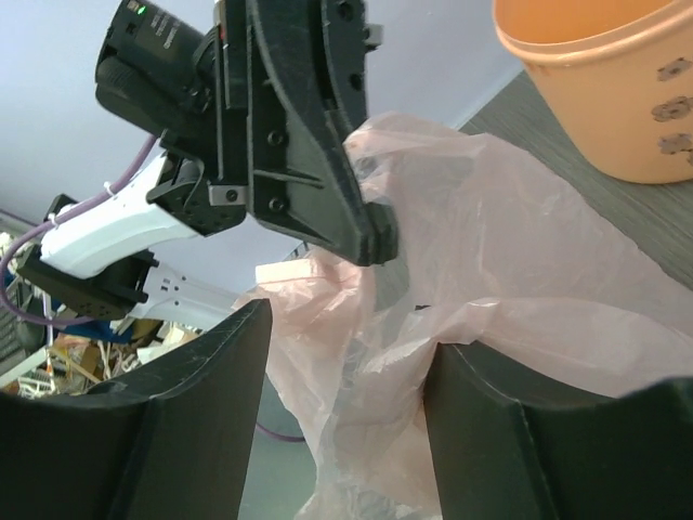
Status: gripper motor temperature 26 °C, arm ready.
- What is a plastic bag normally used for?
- Holding or carrying things
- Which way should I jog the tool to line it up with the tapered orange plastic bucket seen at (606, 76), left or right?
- Right.
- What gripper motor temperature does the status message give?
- The gripper motor temperature is 26 °C.
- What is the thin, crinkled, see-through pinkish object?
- A plastic bag
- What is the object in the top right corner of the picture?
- An orange plastic bucket
